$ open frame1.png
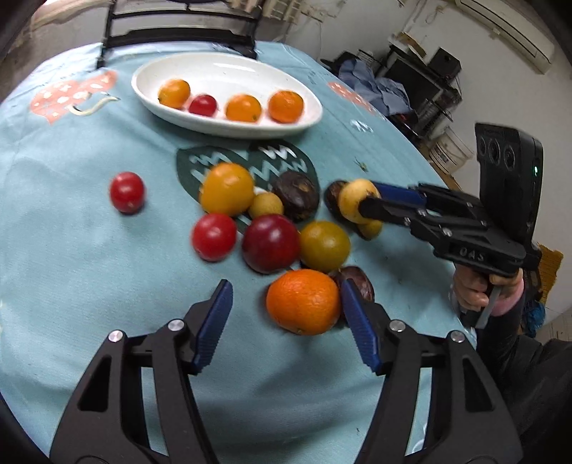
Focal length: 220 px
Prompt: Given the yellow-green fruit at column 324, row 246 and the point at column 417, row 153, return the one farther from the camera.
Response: point at column 417, row 153

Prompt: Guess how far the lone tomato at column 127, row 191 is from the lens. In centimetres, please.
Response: 11.7

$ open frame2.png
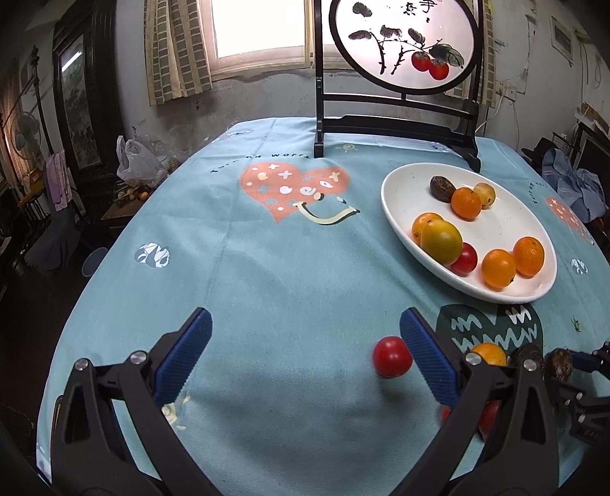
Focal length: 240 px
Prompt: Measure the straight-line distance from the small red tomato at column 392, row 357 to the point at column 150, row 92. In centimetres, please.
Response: 126.3

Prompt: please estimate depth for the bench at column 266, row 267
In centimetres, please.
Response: 21.6

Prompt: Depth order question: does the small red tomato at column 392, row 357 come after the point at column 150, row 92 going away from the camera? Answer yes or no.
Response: no

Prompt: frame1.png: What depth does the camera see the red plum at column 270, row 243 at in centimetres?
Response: 12.8

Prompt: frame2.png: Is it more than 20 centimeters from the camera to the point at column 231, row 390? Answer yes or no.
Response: no

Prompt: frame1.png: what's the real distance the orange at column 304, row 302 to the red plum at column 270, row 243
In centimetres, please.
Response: 4.0

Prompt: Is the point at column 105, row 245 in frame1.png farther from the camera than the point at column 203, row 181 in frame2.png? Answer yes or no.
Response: no

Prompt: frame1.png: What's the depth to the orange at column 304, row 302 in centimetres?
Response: 10.8

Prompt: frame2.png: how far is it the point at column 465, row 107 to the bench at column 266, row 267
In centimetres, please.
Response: 54.6

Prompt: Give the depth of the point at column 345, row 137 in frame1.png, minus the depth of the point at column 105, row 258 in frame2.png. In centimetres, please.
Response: 9.0

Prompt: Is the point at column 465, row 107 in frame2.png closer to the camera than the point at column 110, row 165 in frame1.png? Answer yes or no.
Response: no

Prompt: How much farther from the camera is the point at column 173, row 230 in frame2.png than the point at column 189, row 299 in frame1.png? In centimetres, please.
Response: 13.5

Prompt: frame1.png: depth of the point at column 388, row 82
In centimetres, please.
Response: 107.9

